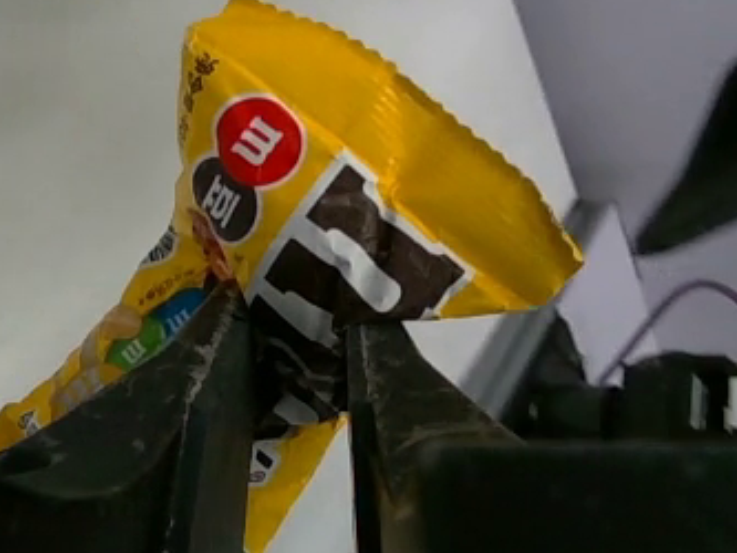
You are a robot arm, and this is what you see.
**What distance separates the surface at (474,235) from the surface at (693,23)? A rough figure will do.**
68 centimeters

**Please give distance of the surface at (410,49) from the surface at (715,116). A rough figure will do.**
36 centimeters

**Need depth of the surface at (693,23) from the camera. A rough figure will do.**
72 centimeters

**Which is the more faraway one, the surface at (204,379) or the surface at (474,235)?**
the surface at (474,235)

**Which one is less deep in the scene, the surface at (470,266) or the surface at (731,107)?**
the surface at (470,266)

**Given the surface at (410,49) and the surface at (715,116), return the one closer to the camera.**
the surface at (715,116)

